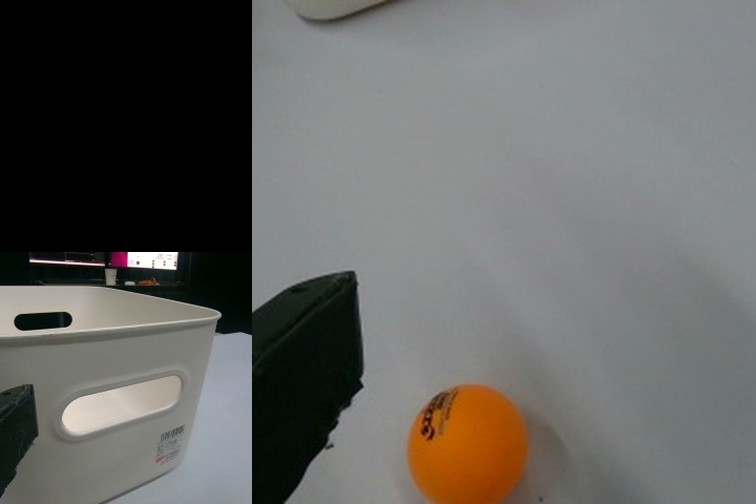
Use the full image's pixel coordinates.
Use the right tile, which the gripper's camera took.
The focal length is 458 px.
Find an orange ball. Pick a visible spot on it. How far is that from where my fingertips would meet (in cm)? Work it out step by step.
Where the fingertips would meet: pixel (572, 278), depth ~ 11.2 cm
Orange ball: pixel (467, 441), depth ~ 14.1 cm
Forward = object depth - fingertip depth = 14.1 - 11.2 = 2.9 cm
Right of the fingertips ~ -3.0 cm
Down from the fingertips ~ 5.2 cm
Straight-line distance = sqrt(forward**2 + right**2 + down**2) = sqrt(2.9**2 + (-3.0)**2 + 5.2**2) = 6.7 cm
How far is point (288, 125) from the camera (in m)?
0.276
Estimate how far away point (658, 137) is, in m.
0.260
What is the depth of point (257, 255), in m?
0.225
